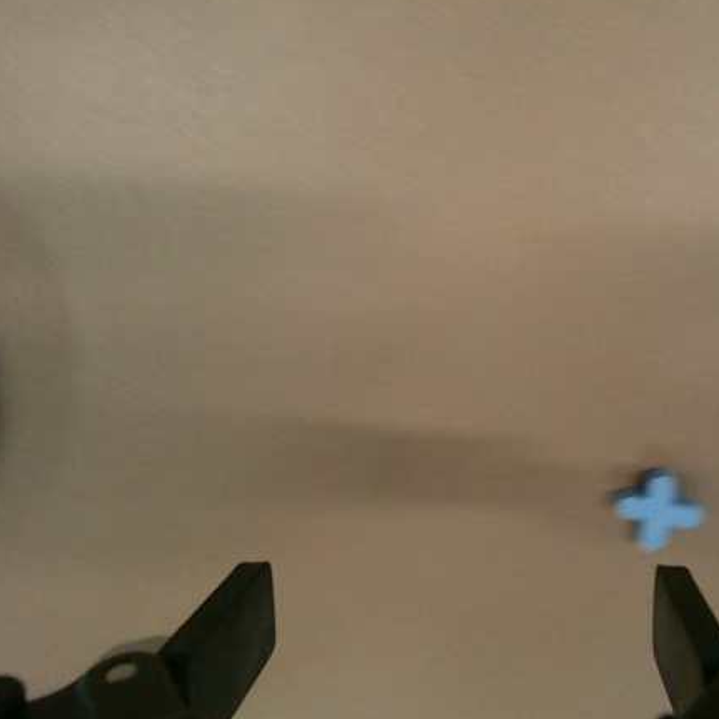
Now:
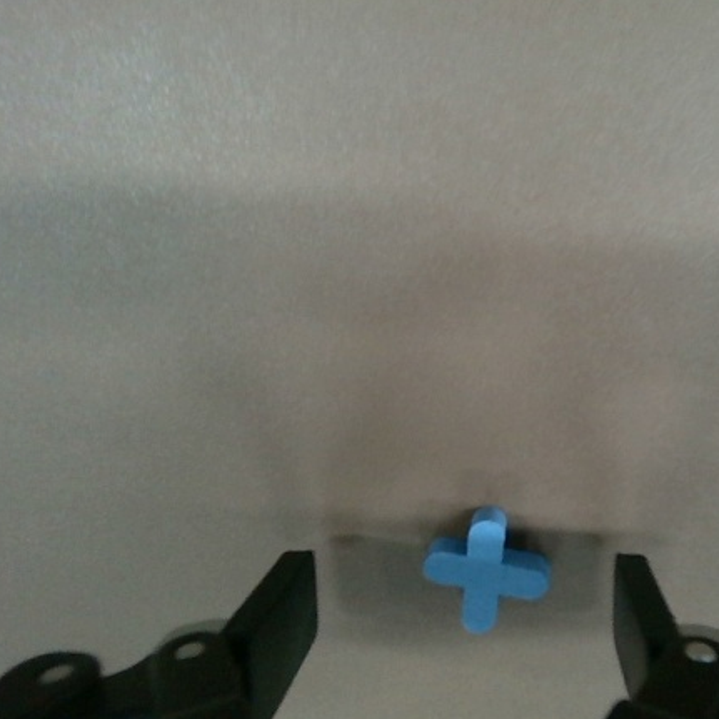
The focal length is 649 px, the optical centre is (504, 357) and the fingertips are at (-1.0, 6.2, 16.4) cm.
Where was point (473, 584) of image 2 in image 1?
[650, 519]
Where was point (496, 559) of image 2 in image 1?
[667, 501]
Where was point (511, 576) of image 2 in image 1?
[677, 512]
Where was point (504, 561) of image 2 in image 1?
[673, 502]
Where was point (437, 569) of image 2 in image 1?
[627, 508]
